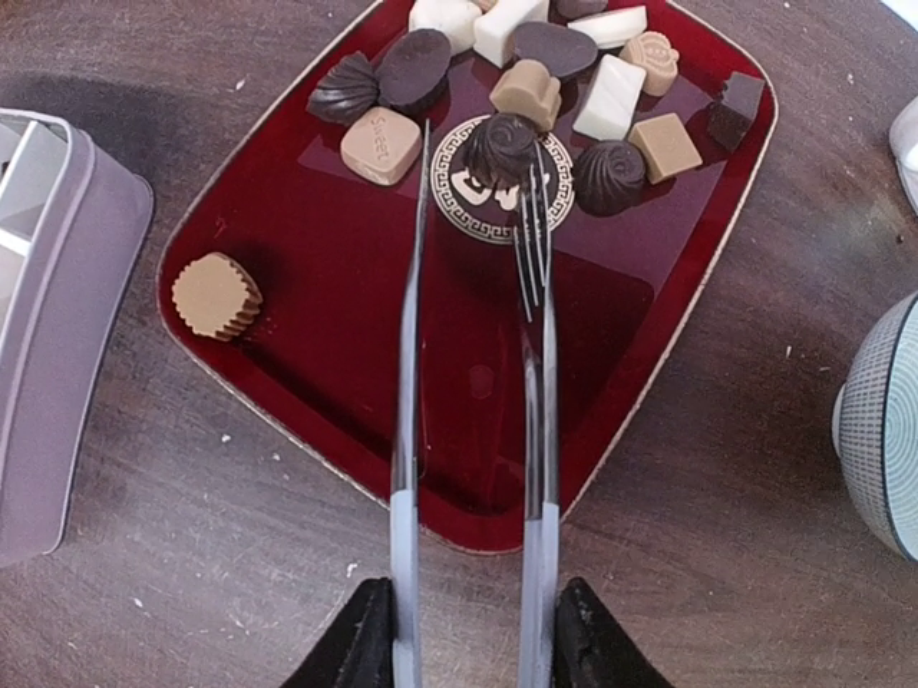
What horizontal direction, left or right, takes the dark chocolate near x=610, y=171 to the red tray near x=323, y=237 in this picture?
Left.
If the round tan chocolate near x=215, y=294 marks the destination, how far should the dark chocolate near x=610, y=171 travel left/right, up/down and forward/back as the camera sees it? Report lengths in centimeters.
13.5 centimeters left / 4.5 centimeters down / 1.2 centimeters back.
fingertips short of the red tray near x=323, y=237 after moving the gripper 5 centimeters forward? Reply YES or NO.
YES.
